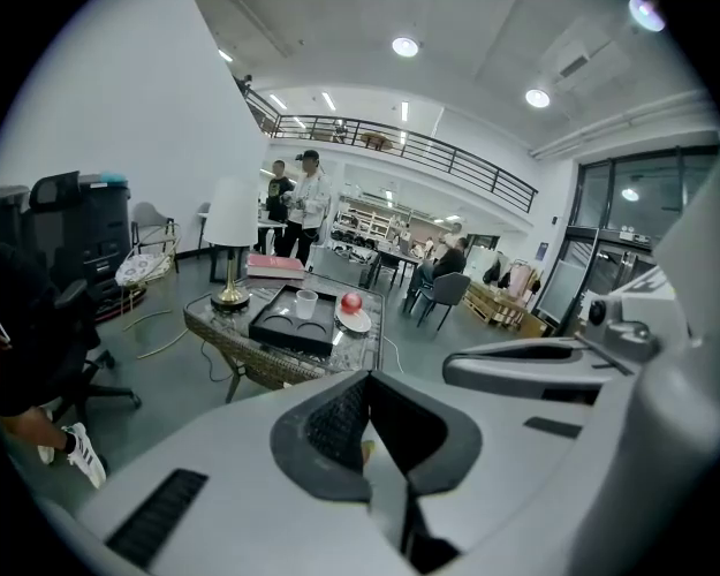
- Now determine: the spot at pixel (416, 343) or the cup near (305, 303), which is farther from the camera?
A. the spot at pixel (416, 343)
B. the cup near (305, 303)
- A.
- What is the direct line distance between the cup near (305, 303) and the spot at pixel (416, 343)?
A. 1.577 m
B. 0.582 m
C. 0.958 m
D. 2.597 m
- A.
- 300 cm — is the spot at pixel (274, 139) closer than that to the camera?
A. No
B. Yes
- A.
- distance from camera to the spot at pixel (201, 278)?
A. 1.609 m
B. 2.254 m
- A.
